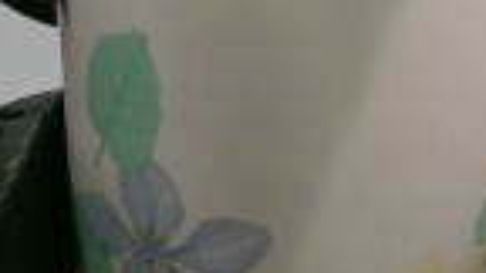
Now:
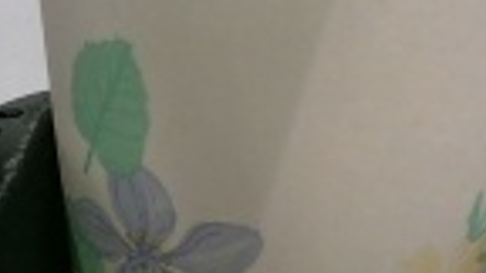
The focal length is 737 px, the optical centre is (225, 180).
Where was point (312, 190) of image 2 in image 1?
moved
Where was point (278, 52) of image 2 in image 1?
moved
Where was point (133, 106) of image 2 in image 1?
moved
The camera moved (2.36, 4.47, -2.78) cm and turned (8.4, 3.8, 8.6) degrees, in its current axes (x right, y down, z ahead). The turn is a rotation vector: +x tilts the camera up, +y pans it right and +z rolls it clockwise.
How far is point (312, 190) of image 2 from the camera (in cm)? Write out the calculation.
Same point in image 1: it moved, so can't triangulate
Depth by eye ≈ 6.2 cm
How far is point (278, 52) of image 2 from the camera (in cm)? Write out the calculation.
Same point in image 1: it moved, so can't triangulate
Depth by eye ≈ 5.7 cm
